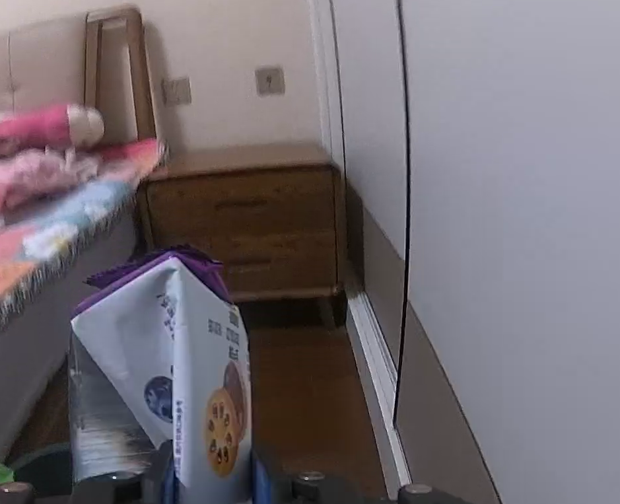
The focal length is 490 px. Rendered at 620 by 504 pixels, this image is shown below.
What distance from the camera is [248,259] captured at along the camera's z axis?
1.210 meters

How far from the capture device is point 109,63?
4.244 feet

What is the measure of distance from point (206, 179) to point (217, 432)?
1071 mm

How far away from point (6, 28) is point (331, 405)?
58.63 inches

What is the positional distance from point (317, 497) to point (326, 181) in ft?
3.609

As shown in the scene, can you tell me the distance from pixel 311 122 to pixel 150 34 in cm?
56.3

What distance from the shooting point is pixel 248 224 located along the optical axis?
46.47 inches

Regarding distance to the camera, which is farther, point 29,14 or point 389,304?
point 29,14

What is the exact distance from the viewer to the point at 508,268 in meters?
0.373

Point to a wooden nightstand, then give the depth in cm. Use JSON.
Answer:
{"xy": [249, 227], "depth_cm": 118.4}

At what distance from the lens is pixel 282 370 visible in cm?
113.7

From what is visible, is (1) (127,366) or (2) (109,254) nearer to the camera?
(1) (127,366)

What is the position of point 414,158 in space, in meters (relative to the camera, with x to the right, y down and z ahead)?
(0.140, -0.125, 0.633)

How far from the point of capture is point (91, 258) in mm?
838

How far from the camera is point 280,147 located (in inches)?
53.97

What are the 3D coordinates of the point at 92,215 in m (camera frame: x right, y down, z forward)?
(-0.406, -0.081, 0.867)

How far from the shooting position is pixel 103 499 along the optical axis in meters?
0.073

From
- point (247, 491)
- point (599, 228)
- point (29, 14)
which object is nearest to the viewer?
point (247, 491)
